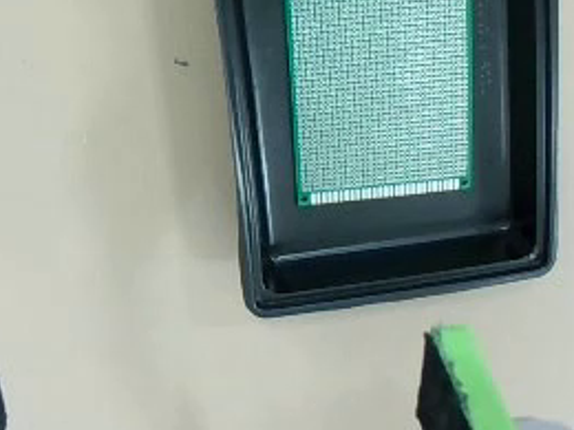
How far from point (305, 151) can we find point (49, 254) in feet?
0.413

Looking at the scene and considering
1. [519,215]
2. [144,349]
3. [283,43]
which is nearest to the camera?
[283,43]

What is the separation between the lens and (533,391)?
0.413 meters

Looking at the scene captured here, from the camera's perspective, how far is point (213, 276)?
36.5cm

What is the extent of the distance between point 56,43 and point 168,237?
100 mm

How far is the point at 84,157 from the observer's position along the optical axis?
1.099 ft

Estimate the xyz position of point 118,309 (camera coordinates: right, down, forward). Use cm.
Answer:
(-7.9, 4.6, 36.8)

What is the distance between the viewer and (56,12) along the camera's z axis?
12.12 inches

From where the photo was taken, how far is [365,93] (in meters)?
0.333

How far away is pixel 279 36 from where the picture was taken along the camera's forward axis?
1.047 ft

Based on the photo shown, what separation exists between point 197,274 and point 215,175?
0.164 ft

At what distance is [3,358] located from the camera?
1.228ft

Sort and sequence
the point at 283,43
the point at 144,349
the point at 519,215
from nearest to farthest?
the point at 283,43
the point at 519,215
the point at 144,349

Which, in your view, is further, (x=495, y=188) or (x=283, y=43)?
(x=495, y=188)

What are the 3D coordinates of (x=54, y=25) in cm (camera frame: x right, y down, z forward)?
(-9.6, -7.7, 31.0)

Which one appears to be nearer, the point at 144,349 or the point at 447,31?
the point at 447,31

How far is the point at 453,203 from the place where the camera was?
14.14 inches

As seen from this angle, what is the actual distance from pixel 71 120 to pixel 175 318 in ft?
0.352

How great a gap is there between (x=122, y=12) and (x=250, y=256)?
114mm

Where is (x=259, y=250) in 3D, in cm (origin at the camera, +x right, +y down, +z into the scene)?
(-1.1, 1.5, 33.0)

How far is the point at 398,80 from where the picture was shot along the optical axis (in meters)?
0.333

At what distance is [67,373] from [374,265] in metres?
0.160

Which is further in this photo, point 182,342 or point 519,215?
point 182,342
